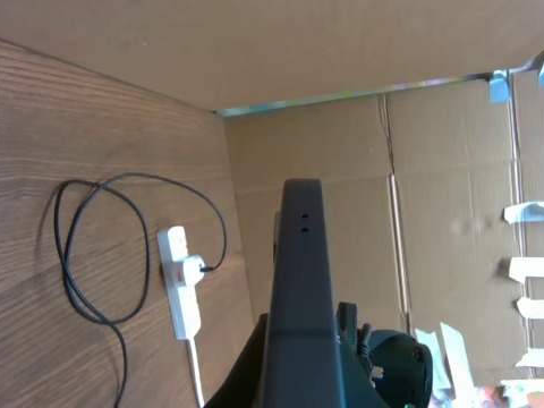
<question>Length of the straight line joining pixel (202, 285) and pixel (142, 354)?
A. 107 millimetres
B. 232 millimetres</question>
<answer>B</answer>
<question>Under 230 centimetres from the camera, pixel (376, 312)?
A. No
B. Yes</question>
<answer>B</answer>
